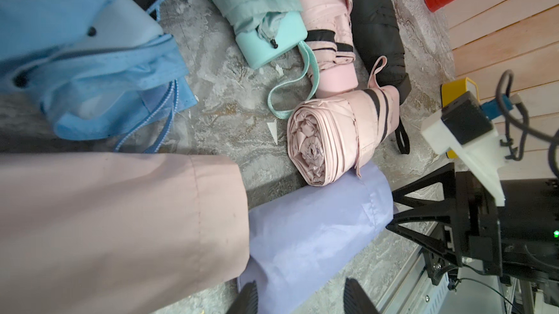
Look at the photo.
Sideways and up-down adjustment to point the claw at the pink umbrella? A rough figure will do.
Right by 0.02 meters; up by 0.03 meters.
Sideways and up-down adjustment to point the claw at the empty pink sleeve? A rough figure will do.
Left by 0.08 meters; up by 0.02 meters.
Is the fabric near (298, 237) less than 0.09 meters from where the fingers end? True or false?
True.
tcp to the pink umbrella along the approach axis, how far
A rough figure will do.
0.09 meters.
